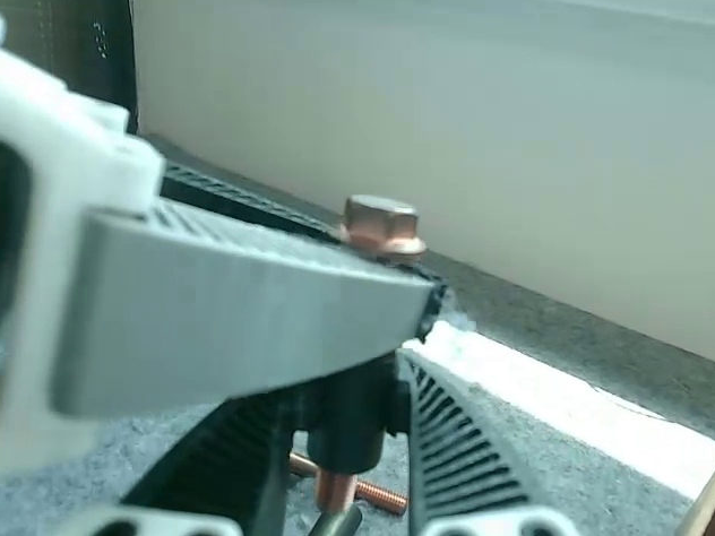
Of the dark sleeve at pixel [359, 403] and pixel [526, 240], which is a longer way from the camera? Pixel [526, 240]
Figure out whether pixel [77, 473] or pixel [35, 191] is nearer the camera. Pixel [35, 191]
What's the depth to pixel [84, 421]? Around 6.2cm
How far back from the lens is pixel [370, 415]? Around 11.7cm
So which is further, pixel [300, 111] or pixel [415, 374]? Pixel [300, 111]
Quick check: how far is the dark sleeve at pixel [359, 403] from pixel [415, 374]? Around 1.5cm
Say how far pixel [370, 415] is from pixel [77, 473]. Around 20.7cm
